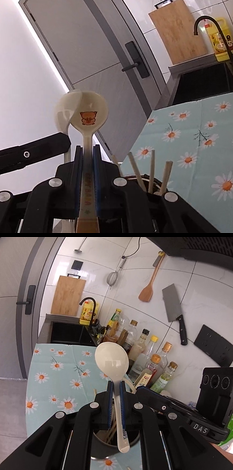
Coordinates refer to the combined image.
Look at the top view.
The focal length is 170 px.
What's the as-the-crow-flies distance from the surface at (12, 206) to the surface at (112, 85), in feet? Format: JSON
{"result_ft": 4.4}
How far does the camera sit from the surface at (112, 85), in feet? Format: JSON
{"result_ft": 4.5}
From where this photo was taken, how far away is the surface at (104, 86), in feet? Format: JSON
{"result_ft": 4.6}
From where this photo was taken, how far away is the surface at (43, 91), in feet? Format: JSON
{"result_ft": 4.6}
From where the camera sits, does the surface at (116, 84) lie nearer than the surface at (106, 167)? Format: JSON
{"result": false}
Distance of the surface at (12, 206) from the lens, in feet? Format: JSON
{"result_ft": 0.2}
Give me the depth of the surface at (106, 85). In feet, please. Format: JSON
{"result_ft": 4.6}
